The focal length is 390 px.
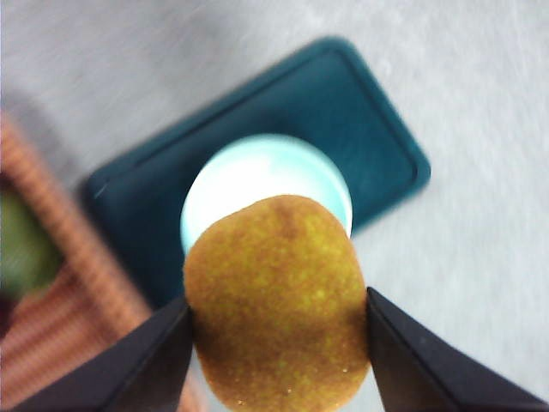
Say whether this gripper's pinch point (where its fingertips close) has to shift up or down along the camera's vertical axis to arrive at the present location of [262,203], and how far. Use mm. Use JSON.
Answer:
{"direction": "up", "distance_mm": 31}

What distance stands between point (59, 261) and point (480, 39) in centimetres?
40.6

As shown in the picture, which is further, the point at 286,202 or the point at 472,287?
the point at 472,287

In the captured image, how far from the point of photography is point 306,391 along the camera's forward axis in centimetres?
10.7

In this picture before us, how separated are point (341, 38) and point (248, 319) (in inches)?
12.08

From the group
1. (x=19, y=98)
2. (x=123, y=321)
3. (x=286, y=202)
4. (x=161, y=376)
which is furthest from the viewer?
(x=19, y=98)

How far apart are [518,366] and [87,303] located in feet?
1.223

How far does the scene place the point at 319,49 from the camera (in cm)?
34.5

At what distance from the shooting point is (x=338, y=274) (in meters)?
0.111

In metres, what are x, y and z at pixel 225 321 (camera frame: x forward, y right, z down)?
(0.107, -0.015, 0.031)

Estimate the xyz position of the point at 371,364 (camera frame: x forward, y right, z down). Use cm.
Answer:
(11.1, 2.6, 4.5)

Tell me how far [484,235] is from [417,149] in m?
0.099

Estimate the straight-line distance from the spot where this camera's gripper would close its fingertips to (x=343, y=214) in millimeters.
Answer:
179

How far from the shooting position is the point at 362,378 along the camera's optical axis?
0.112 metres

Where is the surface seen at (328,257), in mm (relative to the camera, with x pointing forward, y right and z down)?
(111, 13, 14)

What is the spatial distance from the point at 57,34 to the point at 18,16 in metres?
0.037

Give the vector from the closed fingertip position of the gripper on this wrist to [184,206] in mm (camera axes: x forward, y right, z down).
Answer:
(206, -83, -30)

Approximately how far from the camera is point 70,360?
0.312 m

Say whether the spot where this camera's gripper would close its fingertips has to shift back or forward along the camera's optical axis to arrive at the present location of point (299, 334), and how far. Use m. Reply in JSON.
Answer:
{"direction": "back", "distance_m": 0.018}

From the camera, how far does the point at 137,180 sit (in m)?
0.327

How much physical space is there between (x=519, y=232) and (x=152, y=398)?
36.2 centimetres

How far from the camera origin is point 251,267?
108mm

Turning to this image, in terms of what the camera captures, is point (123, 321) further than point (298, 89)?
No

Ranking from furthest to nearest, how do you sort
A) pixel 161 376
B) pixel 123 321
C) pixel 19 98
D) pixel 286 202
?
1. pixel 19 98
2. pixel 123 321
3. pixel 286 202
4. pixel 161 376

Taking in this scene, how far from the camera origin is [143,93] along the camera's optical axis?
33.6 cm

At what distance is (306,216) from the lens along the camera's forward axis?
0.383 feet

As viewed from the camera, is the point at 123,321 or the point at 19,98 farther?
the point at 19,98
